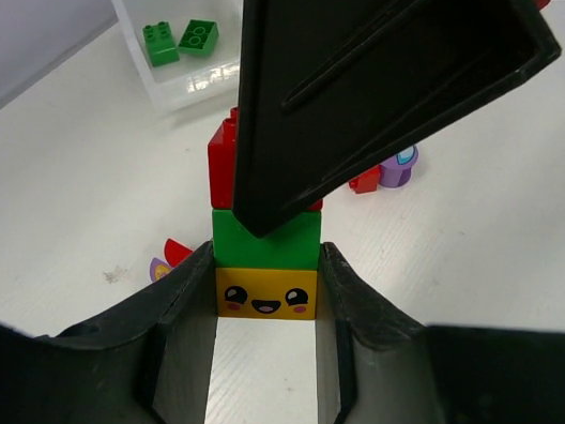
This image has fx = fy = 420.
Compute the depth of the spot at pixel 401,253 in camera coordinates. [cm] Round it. 36
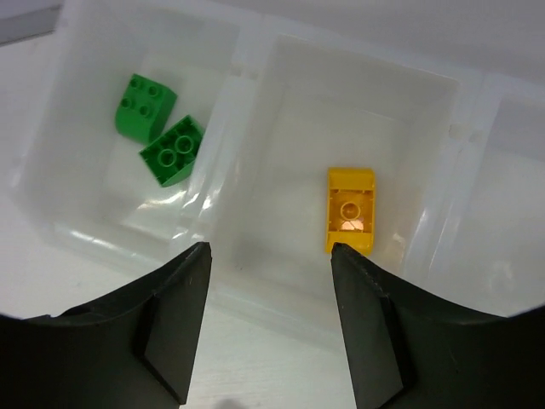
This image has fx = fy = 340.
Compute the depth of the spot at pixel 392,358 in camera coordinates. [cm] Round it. 7
